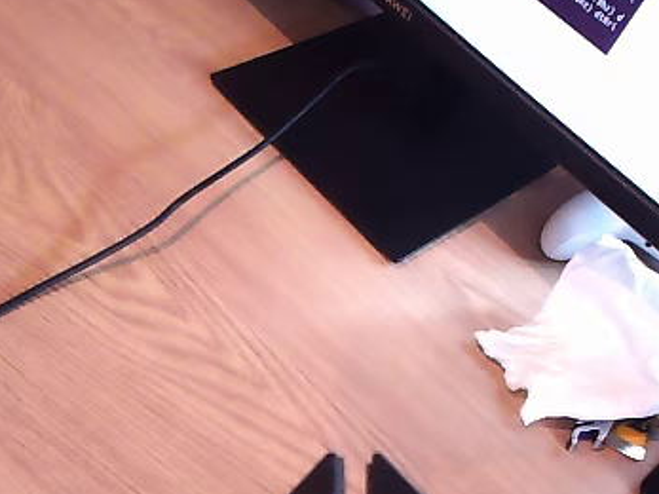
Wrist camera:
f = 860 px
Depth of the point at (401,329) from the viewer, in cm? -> The depth of the point at (401,329) is 49.6 centimeters.
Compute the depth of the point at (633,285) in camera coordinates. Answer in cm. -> Seen from the camera, the point at (633,285) lies at a depth of 47.8 centimeters.
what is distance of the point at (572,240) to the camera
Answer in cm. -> The camera sees the point at (572,240) at a depth of 55.2 centimeters.
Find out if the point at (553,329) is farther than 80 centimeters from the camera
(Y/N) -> N.
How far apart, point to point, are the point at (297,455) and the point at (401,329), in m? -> Going straight from the point at (297,455) to the point at (401,329) covers 0.108 meters.
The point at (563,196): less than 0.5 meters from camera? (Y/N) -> N.
